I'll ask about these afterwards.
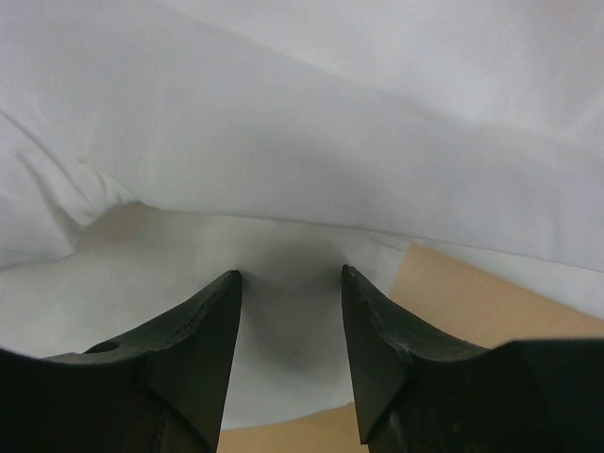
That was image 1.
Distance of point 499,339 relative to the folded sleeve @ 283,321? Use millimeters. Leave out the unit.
96

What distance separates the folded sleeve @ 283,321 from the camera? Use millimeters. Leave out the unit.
157

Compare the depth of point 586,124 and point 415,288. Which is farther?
point 415,288

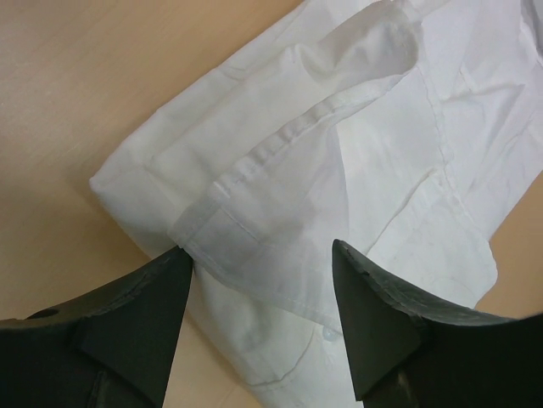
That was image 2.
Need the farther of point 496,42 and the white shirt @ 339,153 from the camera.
point 496,42

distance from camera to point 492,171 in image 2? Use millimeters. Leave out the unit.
320

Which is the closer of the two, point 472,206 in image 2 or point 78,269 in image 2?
point 78,269 in image 2

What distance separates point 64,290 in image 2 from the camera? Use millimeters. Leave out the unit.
149

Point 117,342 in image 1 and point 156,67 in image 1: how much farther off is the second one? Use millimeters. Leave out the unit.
39

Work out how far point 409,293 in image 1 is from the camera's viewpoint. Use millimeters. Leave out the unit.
155

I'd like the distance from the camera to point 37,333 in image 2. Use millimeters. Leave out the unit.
53

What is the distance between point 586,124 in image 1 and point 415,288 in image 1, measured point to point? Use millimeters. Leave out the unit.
83

